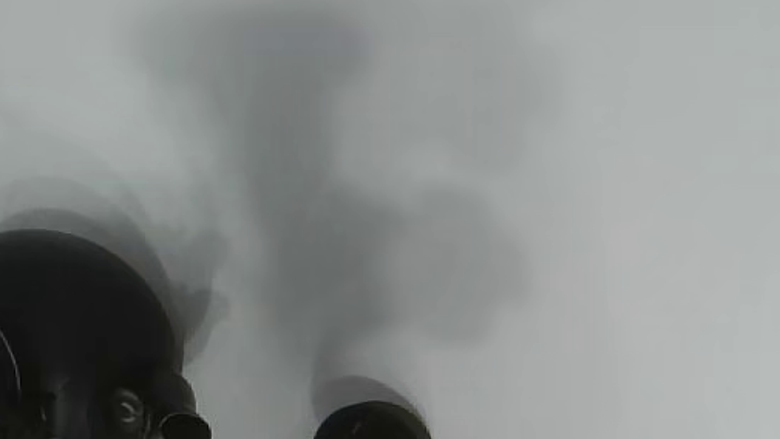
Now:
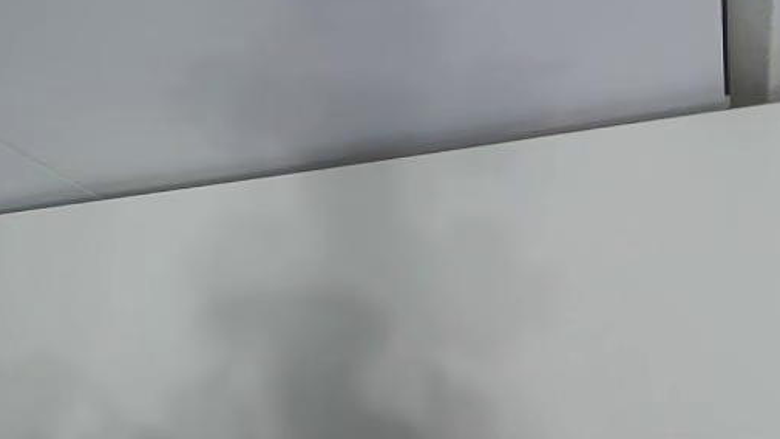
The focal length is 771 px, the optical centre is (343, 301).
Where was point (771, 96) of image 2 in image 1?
out of view
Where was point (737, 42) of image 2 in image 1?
out of view
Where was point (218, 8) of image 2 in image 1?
out of view
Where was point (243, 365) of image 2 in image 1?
[182, 4]
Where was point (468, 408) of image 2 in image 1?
[446, 42]
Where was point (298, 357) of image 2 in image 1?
out of view
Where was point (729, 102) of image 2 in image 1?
out of view
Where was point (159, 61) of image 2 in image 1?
out of view
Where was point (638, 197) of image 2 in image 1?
out of view
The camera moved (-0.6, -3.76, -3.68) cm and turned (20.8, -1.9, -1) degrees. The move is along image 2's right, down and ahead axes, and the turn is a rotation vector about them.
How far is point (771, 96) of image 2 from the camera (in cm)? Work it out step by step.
Same point in image 1: out of view, so can't triangulate
Depth by eye: about 40.6 cm
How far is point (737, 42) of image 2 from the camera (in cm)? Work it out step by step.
Same point in image 1: out of view, so can't triangulate
Depth by eye: about 38.5 cm
